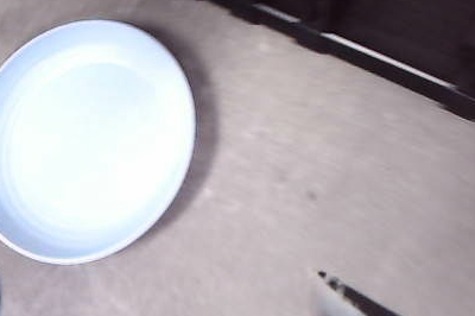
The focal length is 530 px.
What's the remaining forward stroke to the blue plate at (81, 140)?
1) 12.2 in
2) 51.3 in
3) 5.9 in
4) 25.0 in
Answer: 1)
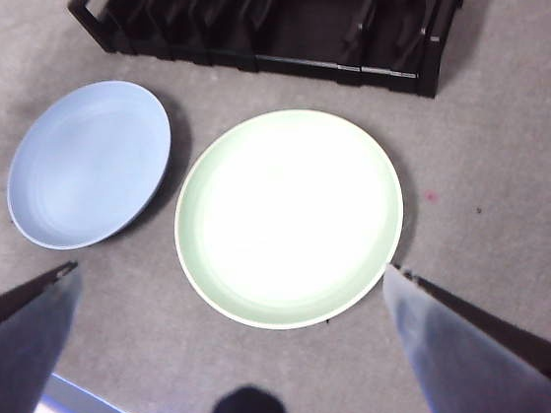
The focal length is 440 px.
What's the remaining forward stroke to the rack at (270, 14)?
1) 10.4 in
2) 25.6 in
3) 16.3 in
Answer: 3)
